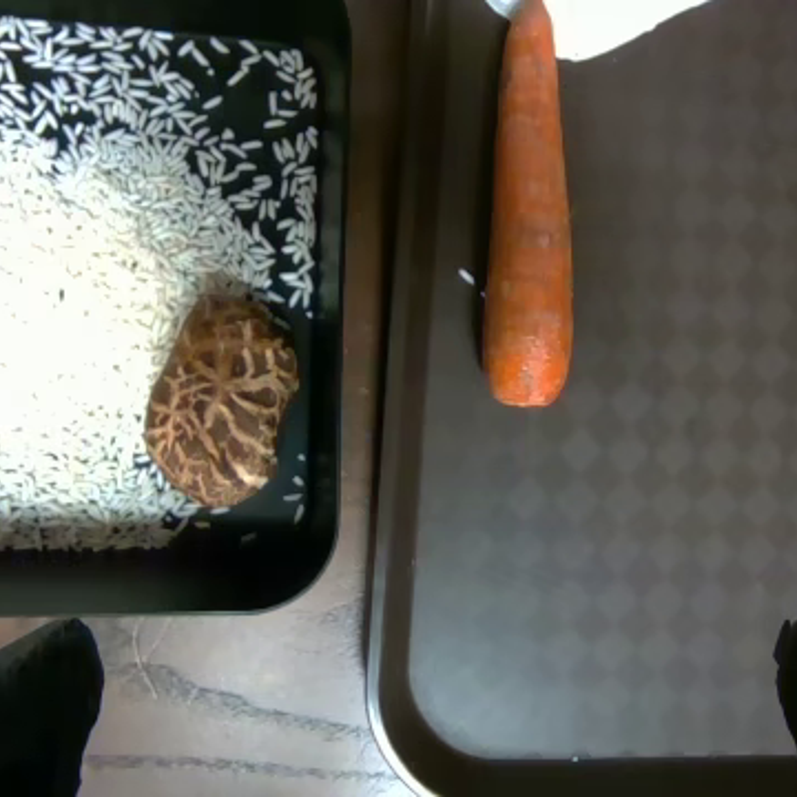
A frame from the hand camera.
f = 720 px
Hooking the carrot and towing it rightward across the picture would take it which way, away from the centre or toward the centre?
away from the centre
To slide the carrot to the nearest side edge of the photo, which way should it move, left or right?
right
